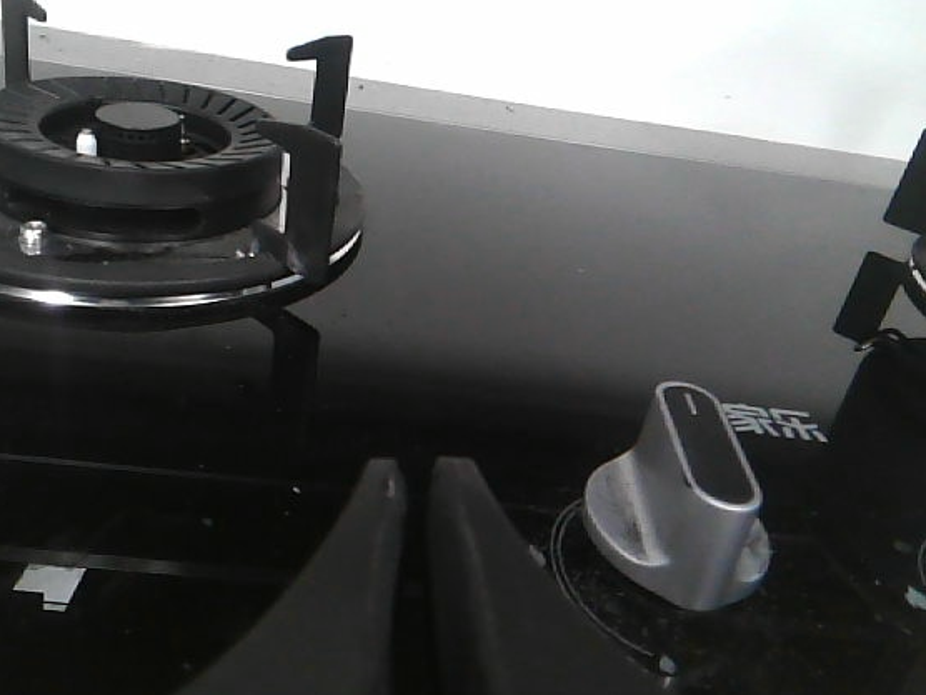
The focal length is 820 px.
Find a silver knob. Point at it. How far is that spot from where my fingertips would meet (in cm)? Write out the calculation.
Where the fingertips would meet: at (419, 518), depth ≈ 11.6 cm
Silver knob: at (685, 495), depth ≈ 16.7 cm
Ahead = object depth - fingertip depth = 16.7 - 11.6 = 5.1 cm
Right of the fingertips ≈ 5.4 cm
Down from the fingertips ≈ 1.0 cm
Total distance = √(ahead² + right² + down²) = √(5.1² + 5.4² + 1.0²) = 7.5 cm
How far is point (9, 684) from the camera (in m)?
0.15
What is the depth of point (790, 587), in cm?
19.6
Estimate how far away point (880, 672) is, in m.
0.18
